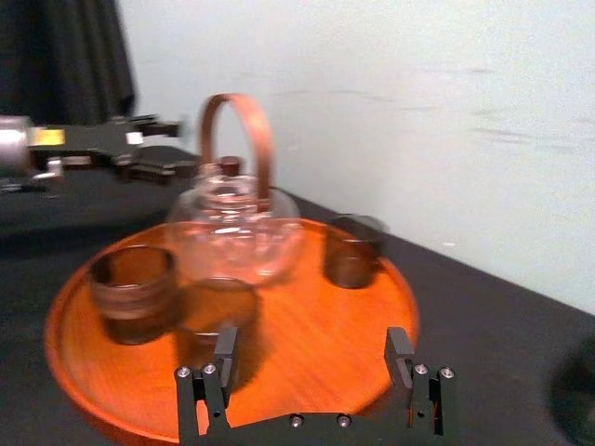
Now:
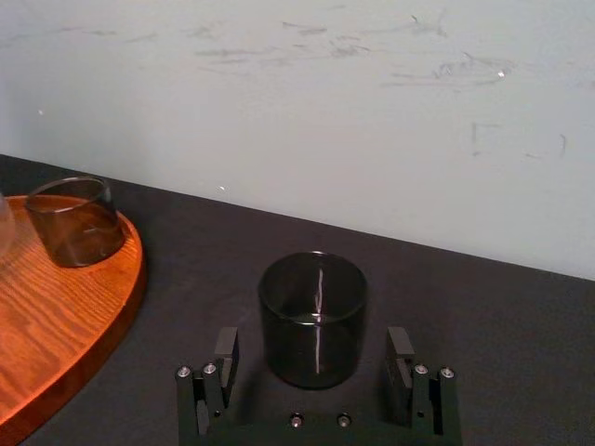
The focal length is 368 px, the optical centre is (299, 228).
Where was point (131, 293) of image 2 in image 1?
[411, 325]
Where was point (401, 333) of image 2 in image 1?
on the gripper
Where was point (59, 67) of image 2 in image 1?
[327, 118]
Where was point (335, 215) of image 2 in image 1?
[576, 295]
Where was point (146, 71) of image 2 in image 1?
[411, 134]
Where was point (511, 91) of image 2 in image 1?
out of view
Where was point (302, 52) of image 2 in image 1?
out of view
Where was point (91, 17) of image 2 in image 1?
[376, 86]
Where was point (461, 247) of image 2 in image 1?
out of view
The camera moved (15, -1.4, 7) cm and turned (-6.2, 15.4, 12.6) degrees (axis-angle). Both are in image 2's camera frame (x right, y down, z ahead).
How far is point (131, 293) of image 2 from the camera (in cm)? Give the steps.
In image 1: (411, 325)
Lens distortion: small
With the camera's turn undone = (411, 325) rotated by (6.2, -15.4, -12.6) degrees = (321, 266)
Shift in x = 321 - 131 = 190 px
Pixels from centre = 321 - 299 = 22 px
Depth = (focal length × move right - pixels from centre × move ahead) / shift = (368 × 15 - 22 × 7) / 190 = (5520 - 154) / 190 = 5366 / 190 = 28.2 cm
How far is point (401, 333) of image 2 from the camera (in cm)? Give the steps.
In image 1: it moves with the camera, so can't triangulate
Depth by eye ≈ 17.1 cm
